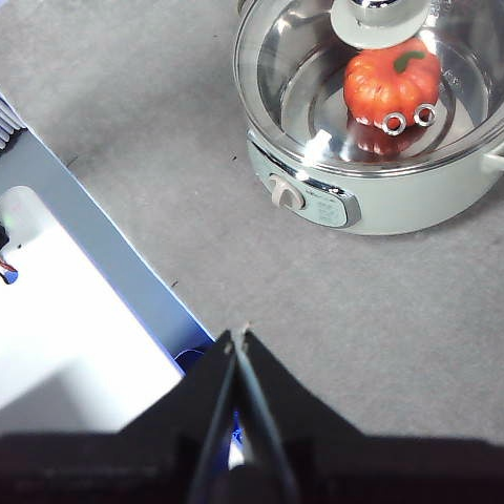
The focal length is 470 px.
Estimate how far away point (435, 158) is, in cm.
33.4
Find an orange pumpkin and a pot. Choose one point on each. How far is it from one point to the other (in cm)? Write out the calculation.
Orange pumpkin: pixel (393, 79), depth ≈ 38.8 cm
Pot: pixel (326, 168), depth ≈ 35.5 cm
Offset across the image ≈ 9.9 cm
Depth offset = 38.8 − 35.5 = 3.3 cm
Total distance = √(offset across the image² + depth offset²) = √(9.9² + 3.3²) = 10.4 cm
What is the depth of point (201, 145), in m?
0.552
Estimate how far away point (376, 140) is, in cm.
45.0
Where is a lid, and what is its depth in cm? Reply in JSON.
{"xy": [491, 46], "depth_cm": 40.5}
